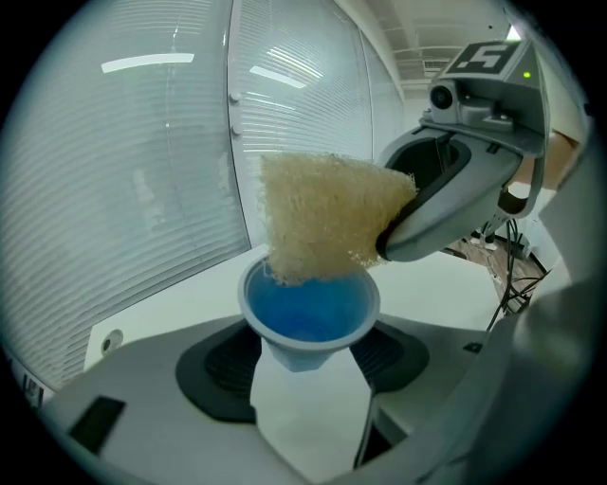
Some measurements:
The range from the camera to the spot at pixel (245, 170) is 342 millimetres.
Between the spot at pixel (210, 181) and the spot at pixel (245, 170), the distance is 95 millimetres.
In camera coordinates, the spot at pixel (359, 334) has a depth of 60 millimetres.
